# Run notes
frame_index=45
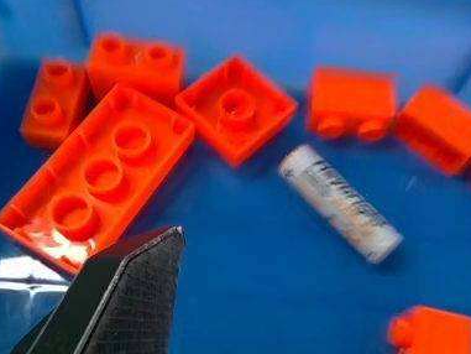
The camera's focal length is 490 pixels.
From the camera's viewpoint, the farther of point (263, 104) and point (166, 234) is point (263, 104).
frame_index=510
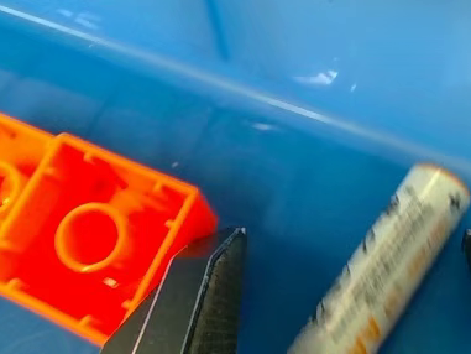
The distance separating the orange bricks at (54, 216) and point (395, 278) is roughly 2.8 inches.
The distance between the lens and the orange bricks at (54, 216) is 4.2 inches.
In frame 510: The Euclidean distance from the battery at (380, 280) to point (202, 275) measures 1.5 inches.
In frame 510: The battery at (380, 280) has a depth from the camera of 3.6 inches.
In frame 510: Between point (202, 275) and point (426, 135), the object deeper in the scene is point (426, 135).
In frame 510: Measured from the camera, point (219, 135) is 4.7 inches away.
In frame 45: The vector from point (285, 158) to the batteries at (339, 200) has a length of 1.2 inches.
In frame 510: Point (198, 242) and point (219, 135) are 1.3 inches apart.
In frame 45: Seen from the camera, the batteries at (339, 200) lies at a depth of 6.5 inches.
